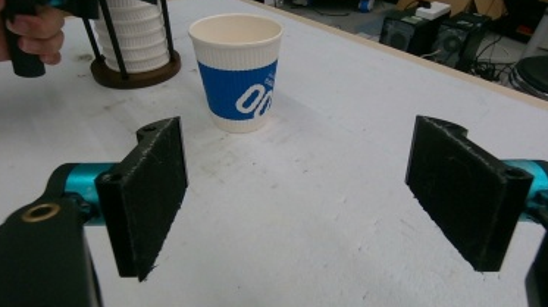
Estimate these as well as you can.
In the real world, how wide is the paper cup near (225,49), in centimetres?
The width across the paper cup near (225,49) works out to 6.5 centimetres.
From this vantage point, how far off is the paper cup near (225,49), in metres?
The paper cup near (225,49) sits 0.247 metres from the camera.
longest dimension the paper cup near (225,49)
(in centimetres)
In real life, the paper cup near (225,49) is about 11.1 centimetres long.
